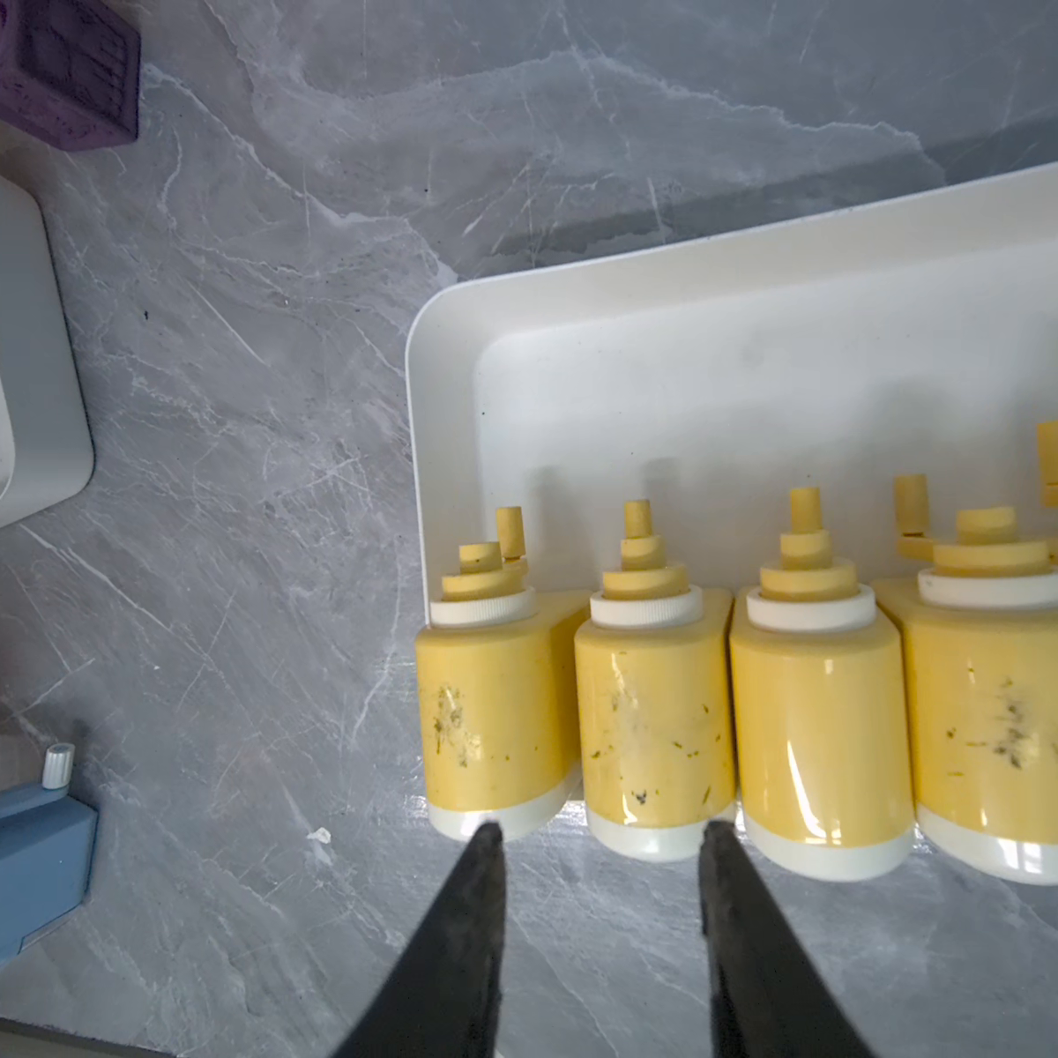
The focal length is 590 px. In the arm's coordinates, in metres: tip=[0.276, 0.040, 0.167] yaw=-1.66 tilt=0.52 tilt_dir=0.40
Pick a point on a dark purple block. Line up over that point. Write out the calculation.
Dark purple block: pixel (43, 60)
Going straight down, the gripper lands at: (675, 713)
Offset right in the image ≈ -0.314 m
Offset up in the image ≈ 0.250 m
Image right, in the arm's axes = (cos(yaw), sin(yaw)) = (cos(-1.66), sin(-1.66)) = (-0.089, -0.996)
Image up, in the arm's axes = (-sin(yaw), cos(yaw)) = (0.996, -0.089)
Move = offset right · image right + offset up · image up = -0.314 · (-0.089, -0.996) + 0.250 · (0.996, -0.089) = (0.277, 0.290) m
New position = tip + move = (0.276, 0.040) + (0.277, 0.290) = (0.553, 0.330) m
Length of the move = √(0.277² + 0.290²) = 0.401 m
Lined up to begin with (within 0.02 m)? 0.401 ≥ 0.02, so no
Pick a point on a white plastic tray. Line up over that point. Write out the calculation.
White plastic tray: pixel (837, 350)
Going straight down, the gripper lands at: (675, 713)
Offset right in the image ≈ 0.049 m
Offset up in the image ≈ 0.111 m
Image right, in the arm's axes = (cos(yaw), sin(yaw)) = (cos(-1.66), sin(-1.66)) = (-0.089, -0.996)
Image up, in the arm's axes = (-sin(yaw), cos(yaw)) = (0.996, -0.089)
Move = offset right · image right + offset up · image up = 0.049 · (-0.089, -0.996) + 0.111 · (0.996, -0.089) = (0.106, -0.059) m
New position = tip + move = (0.276, 0.040) + (0.106, -0.059) = (0.382, -0.019) m
Length of the move = √(0.106² + (-0.059)²) = 0.121 m
Lined up to begin with (within 0.02 m)? 0.121 ≥ 0.02, so no
